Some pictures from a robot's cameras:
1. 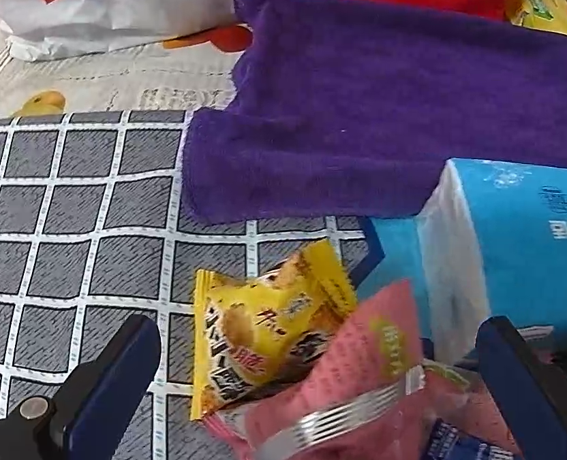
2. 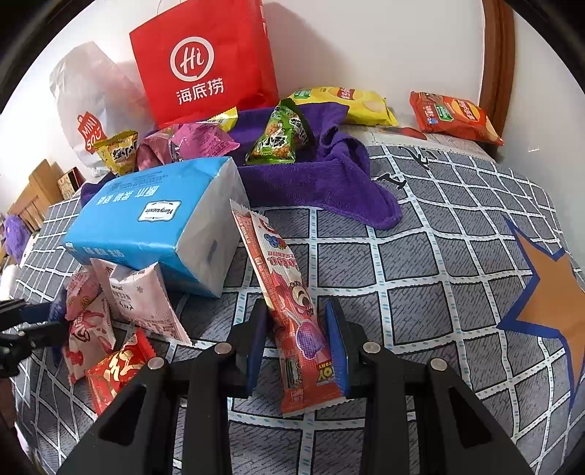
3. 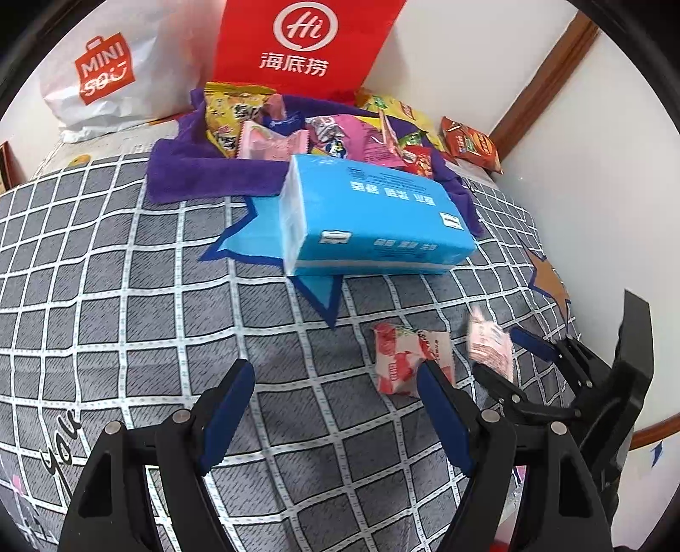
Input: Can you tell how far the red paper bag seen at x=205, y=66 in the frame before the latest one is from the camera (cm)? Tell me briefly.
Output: Maybe 24.5 cm.
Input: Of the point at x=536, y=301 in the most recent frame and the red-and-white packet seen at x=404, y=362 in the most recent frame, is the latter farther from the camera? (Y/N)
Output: N
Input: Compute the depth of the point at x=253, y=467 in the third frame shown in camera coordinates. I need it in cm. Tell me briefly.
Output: Maybe 11.7 cm.
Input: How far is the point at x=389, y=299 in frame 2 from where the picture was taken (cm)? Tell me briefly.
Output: It's roughly 12.1 cm from the lens.
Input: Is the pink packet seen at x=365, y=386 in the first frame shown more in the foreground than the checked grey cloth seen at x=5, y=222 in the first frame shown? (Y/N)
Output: Y
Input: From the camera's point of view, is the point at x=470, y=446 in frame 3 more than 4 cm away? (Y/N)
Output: Y
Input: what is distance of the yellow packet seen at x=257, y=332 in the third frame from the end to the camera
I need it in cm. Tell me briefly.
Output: Roughly 14.2 cm.
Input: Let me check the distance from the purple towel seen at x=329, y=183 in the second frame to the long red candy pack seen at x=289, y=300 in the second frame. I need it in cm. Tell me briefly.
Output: Just about 9.4 cm.
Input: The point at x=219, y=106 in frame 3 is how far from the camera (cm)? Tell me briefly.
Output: Close to 16.8 cm.
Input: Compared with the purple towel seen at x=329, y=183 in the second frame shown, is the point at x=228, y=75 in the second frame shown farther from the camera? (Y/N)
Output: Y
